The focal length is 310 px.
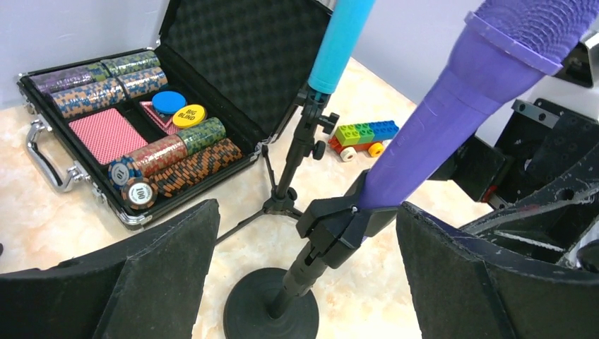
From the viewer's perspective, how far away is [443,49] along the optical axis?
28.36 inches

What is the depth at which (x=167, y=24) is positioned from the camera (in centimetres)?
53.4

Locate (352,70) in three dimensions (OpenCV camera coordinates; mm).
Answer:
(119, -248, 761)

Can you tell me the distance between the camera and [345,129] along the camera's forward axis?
0.528 m

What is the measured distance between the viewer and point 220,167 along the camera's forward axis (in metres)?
0.428

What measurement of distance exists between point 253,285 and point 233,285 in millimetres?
26

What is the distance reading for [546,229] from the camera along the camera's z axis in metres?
0.208

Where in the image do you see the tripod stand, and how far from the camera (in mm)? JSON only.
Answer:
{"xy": [297, 156], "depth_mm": 338}

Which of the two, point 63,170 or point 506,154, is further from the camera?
point 63,170

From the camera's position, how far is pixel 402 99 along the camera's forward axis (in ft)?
2.424

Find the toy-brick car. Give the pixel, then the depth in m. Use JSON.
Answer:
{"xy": [362, 136], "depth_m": 0.533}

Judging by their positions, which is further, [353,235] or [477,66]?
[353,235]

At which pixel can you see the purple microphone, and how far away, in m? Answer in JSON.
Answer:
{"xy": [452, 120], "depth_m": 0.162}

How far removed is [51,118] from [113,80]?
0.100 meters

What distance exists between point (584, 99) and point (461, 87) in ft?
0.449

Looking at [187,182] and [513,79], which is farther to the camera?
[187,182]

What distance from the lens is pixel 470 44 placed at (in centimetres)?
14.2

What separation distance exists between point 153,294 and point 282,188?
0.985ft

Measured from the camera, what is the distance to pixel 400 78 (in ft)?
2.713

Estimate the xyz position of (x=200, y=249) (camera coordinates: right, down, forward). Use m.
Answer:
(-0.043, 0.033, 0.127)

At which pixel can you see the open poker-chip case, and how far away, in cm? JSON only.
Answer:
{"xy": [241, 57], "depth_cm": 47.9}
